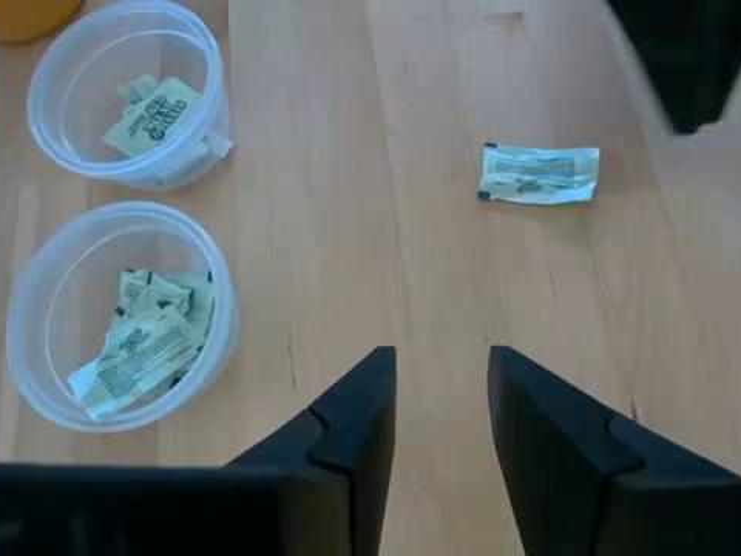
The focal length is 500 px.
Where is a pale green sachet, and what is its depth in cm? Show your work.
Position in the image: (533, 176)
Endpoints: (484, 173), (597, 178)
Apparent span = sqrt((597 - 484)^2 + (178 - 173)^2) = 113 px
Actual span: about 5.9 cm
Distance from the camera = focal length * actual span / apparent span = 500 * 5.9 / 113 = 26.1 cm
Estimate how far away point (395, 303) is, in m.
0.266
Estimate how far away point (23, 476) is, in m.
0.035
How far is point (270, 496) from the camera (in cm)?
3.5
